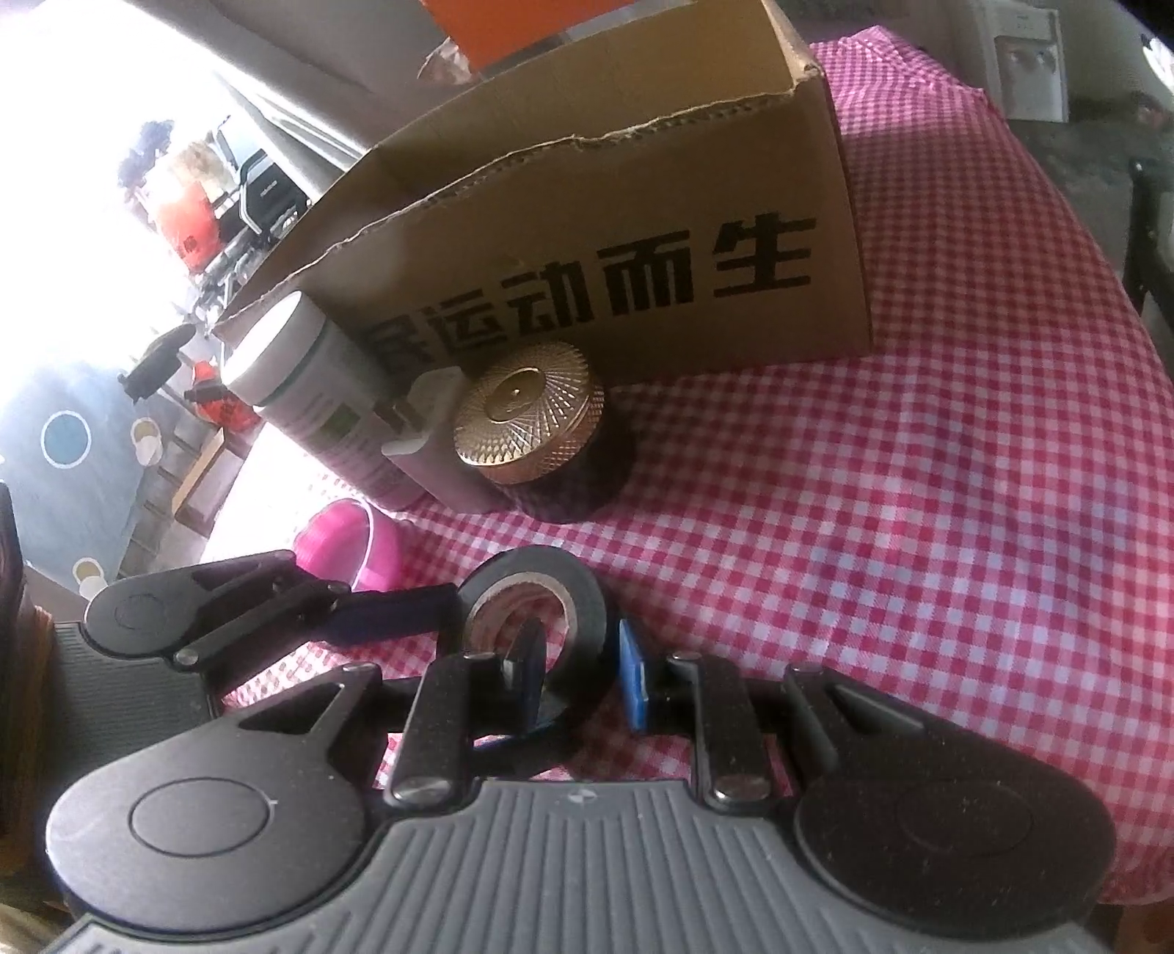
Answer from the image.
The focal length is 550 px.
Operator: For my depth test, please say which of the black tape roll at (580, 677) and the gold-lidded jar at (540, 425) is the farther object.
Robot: gold-lidded jar
